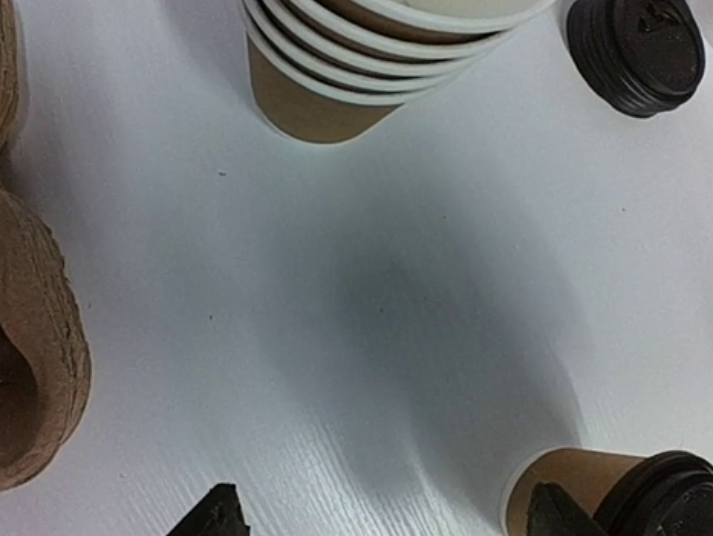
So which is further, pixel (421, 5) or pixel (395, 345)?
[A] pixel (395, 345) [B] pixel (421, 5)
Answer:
A
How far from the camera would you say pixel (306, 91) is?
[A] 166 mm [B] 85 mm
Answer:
A
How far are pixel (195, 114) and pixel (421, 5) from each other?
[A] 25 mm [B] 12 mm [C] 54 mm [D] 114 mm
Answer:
D
